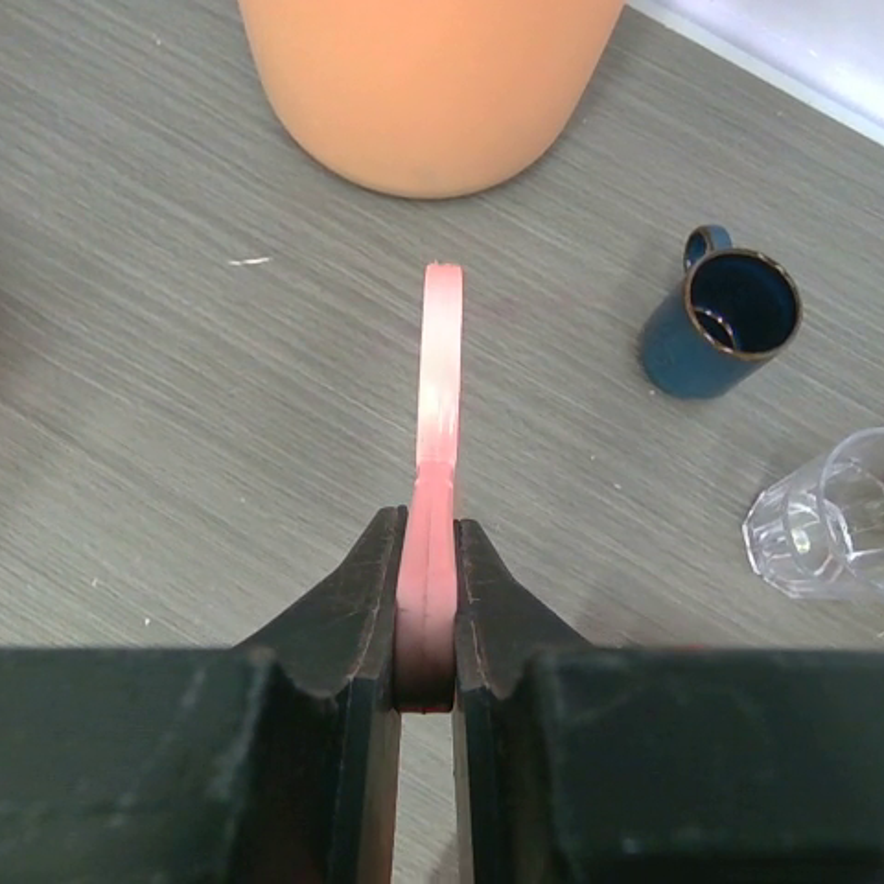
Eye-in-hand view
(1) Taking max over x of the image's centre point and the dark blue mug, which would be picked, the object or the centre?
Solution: The object
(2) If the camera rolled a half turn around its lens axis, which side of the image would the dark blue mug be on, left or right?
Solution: Left
